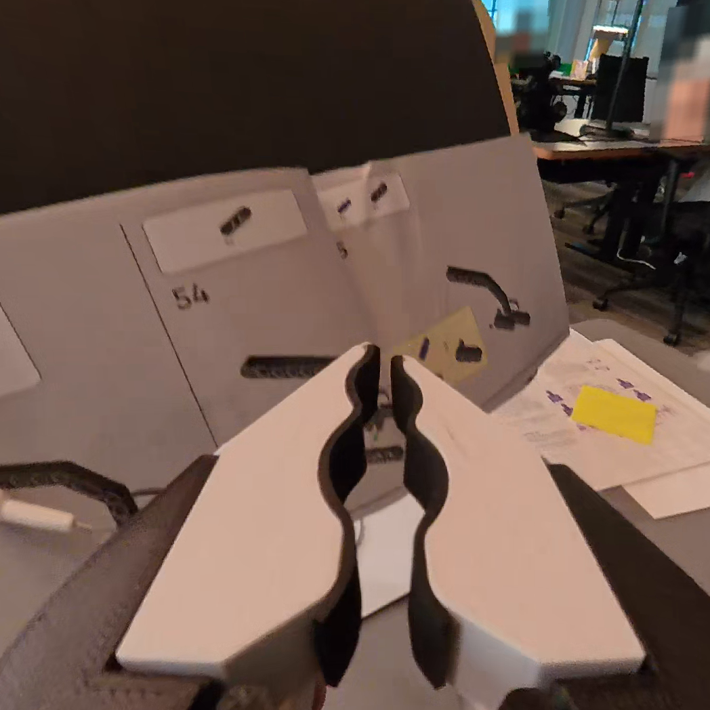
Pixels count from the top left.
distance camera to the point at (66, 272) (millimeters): 165
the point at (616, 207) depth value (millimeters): 2850
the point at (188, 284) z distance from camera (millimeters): 183
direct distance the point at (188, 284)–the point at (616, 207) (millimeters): 3119
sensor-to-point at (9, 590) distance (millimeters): 161
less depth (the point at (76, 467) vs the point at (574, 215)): point at (76, 467)
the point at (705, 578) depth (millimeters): 354
